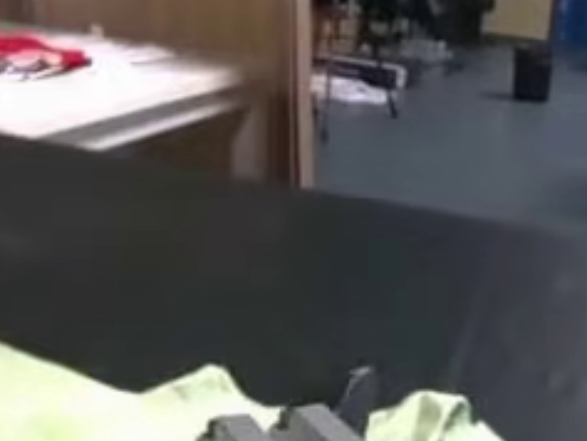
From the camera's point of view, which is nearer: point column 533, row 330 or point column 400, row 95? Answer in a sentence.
Comparing point column 533, row 330 with point column 400, row 95, the nearer to the camera is point column 533, row 330.

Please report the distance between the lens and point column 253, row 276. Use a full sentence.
The distance from the camera to point column 253, row 276 comes out to 0.53 metres.

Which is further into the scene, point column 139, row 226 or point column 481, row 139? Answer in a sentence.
In this photo, of point column 139, row 226 and point column 481, row 139, the more distant one is point column 481, row 139.

